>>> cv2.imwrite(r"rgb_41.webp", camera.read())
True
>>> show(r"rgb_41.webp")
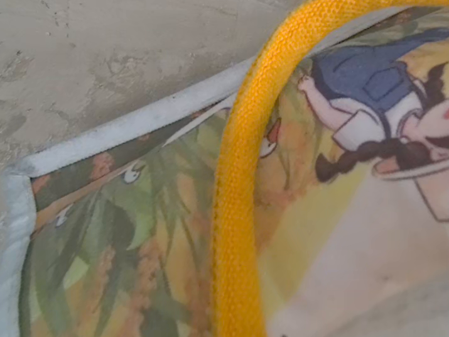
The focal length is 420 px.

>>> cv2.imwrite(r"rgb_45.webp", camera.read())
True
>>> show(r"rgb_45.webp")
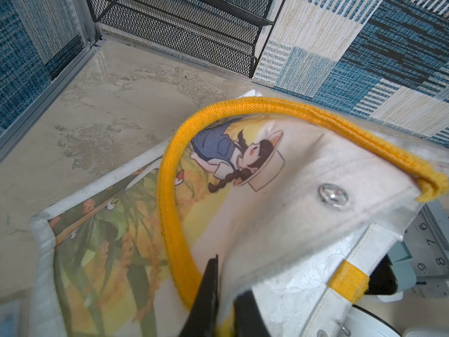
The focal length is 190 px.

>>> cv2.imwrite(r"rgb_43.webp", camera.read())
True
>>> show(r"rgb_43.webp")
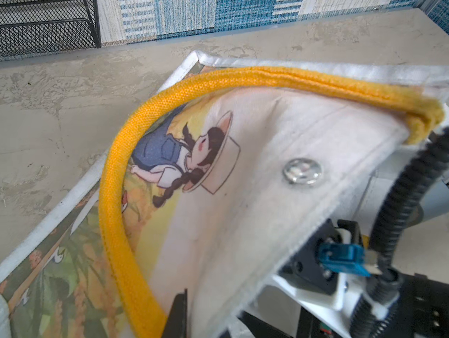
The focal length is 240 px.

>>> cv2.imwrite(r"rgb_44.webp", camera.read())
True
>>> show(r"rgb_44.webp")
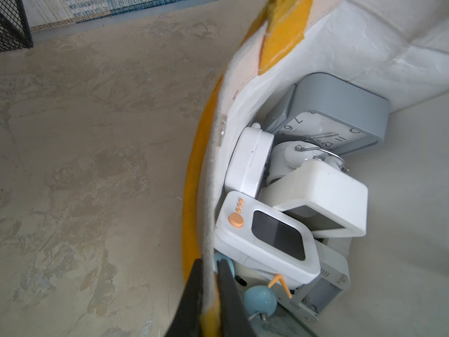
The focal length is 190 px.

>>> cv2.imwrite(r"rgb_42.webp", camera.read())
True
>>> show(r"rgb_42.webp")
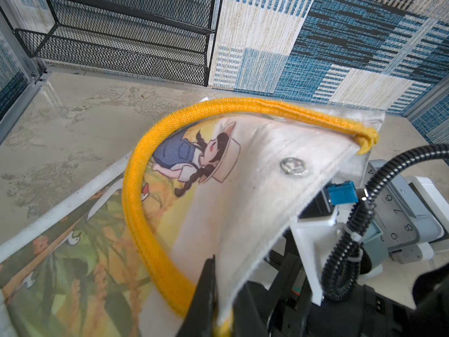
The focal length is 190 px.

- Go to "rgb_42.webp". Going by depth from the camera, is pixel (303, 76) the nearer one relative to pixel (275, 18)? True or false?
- false
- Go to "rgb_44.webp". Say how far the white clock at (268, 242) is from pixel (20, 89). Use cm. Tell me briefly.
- Approximately 41.9cm.
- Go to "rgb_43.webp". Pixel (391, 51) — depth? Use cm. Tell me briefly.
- Depth: 56.6cm.
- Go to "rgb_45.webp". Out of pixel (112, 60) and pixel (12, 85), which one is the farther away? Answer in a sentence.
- Pixel (112, 60) lies farther out.
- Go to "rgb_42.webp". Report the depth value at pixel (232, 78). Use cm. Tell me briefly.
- About 55.4cm.
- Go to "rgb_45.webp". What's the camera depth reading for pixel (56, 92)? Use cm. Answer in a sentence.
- The camera is 37.4cm from pixel (56, 92).
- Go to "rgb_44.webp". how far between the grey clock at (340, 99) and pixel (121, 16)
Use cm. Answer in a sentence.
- It comes to 40.3cm.
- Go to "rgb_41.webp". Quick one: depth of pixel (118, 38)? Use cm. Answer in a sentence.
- I'd estimate 34.9cm.
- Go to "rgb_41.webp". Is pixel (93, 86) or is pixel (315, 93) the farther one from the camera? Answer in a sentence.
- Pixel (93, 86) is further.
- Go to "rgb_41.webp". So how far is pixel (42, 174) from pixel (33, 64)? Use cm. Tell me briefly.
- About 8.9cm apart.
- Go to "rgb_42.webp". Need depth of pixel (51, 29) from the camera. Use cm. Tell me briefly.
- Approximately 38.9cm.
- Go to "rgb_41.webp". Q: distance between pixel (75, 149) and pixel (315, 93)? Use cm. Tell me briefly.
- 18.6cm or so.
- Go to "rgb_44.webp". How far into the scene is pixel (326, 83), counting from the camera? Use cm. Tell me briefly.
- Somewhere near 17.3cm.
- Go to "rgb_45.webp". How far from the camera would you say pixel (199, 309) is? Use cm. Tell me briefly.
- About 6.4cm.
